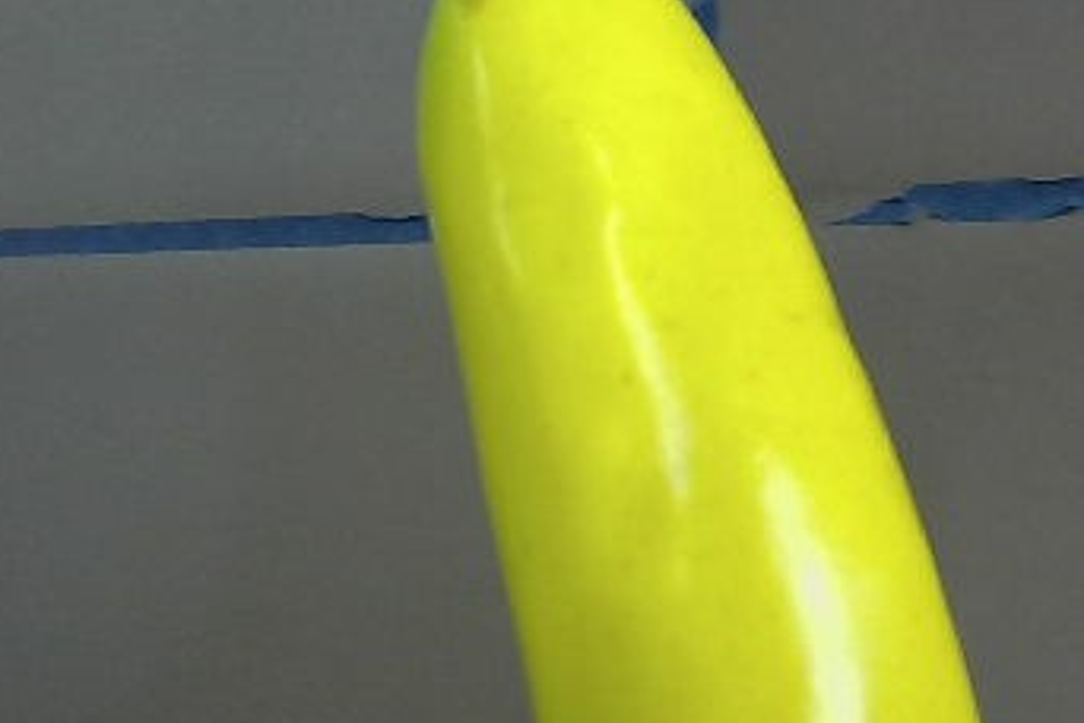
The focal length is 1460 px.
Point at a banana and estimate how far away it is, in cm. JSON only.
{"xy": [749, 692], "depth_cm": 12.4}
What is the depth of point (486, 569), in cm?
39.8
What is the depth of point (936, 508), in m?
0.34
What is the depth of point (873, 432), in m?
0.14
